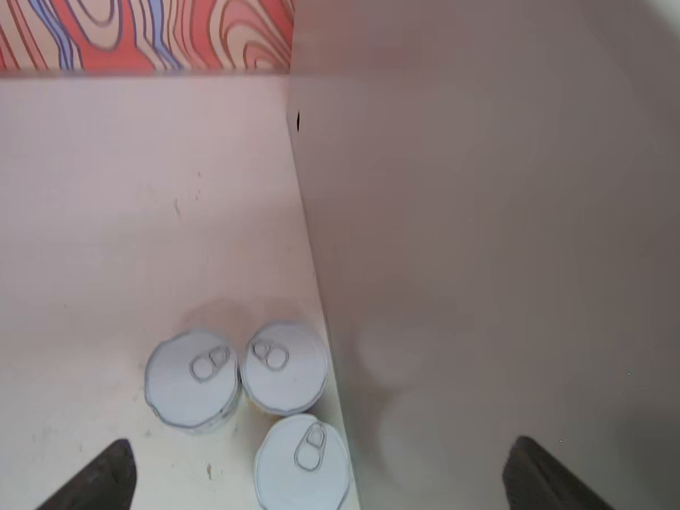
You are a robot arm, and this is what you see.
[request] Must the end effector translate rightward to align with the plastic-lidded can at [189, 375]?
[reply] No
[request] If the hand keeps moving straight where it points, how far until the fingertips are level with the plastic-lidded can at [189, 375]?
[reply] 6.5 in
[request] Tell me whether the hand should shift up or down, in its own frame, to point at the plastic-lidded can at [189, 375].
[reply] Down
